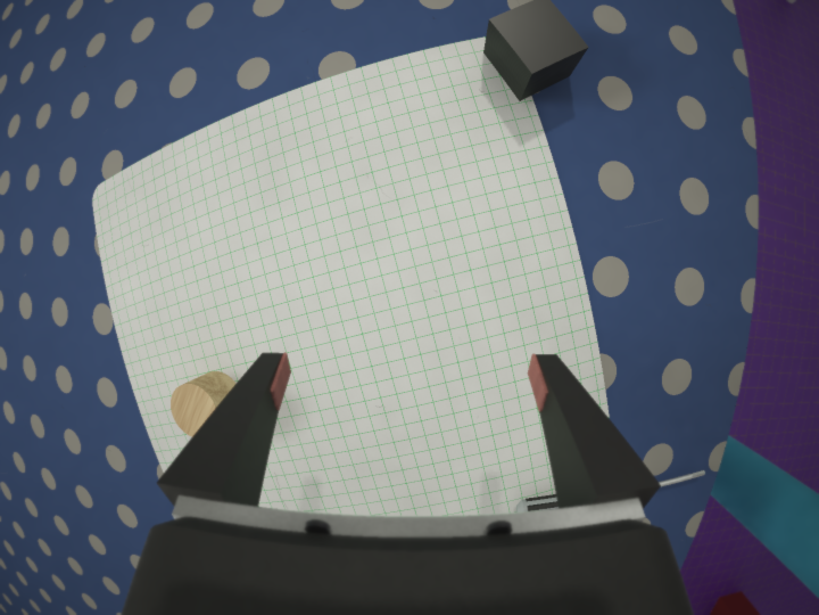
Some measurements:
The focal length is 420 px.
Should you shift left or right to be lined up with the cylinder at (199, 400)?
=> Left.
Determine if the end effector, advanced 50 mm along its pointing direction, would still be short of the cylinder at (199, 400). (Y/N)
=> N.
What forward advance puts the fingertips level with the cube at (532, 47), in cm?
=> 9.9 cm.
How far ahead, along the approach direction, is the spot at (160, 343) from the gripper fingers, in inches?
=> 2.9 in.
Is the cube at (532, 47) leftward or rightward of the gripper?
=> Right.
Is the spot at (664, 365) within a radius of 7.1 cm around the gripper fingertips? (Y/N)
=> N.
